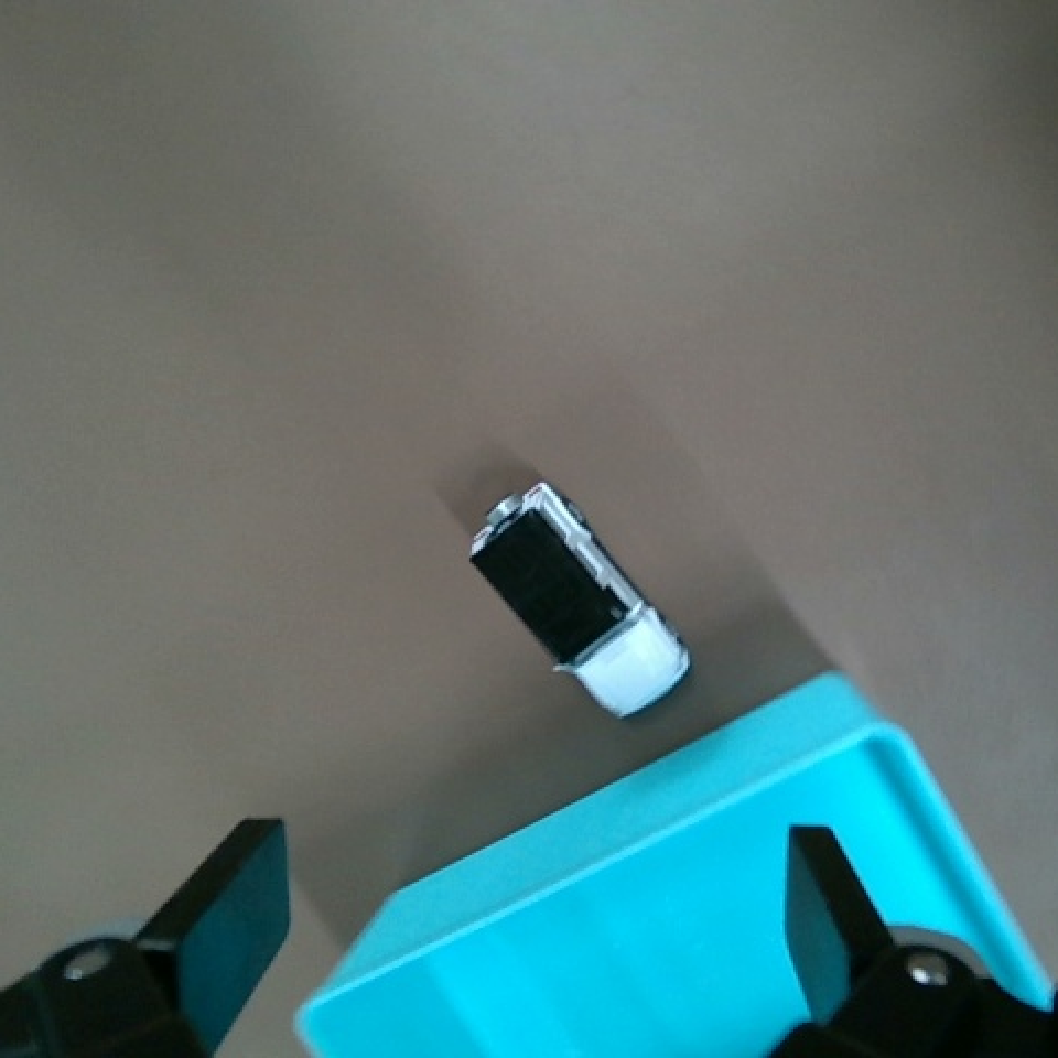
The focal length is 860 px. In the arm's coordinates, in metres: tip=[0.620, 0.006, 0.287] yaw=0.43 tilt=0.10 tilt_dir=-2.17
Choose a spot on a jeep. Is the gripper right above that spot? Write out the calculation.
Jeep: pixel (576, 598)
Spot straight below the gripper: (613, 588)
Error right in the picture ≈ -0.016 m
Error up in the picture ≈ -0.004 m
Picture right, in the arm's axes = (cos(yaw), sin(yaw)) = (cos(0.43), sin(0.43)) = (0.909, 0.417)
Picture up, in the arm's axes = (-sin(yaw), cos(yaw)) = (-0.417, 0.909)
Move = error right × picture right + error up × picture up = -0.016 × (0.909, 0.417) + (-0.004) × (-0.417, 0.909) = (-0.013, -0.010) m
New position = tip + move = (0.620, 0.006) + (-0.013, -0.010) = (0.607, -0.004) m
Distance to move = √((-0.013)² + (-0.010)²) = 0.016 m
Lined up (within 0.02 m)? 0.016 < 0.02, so yes
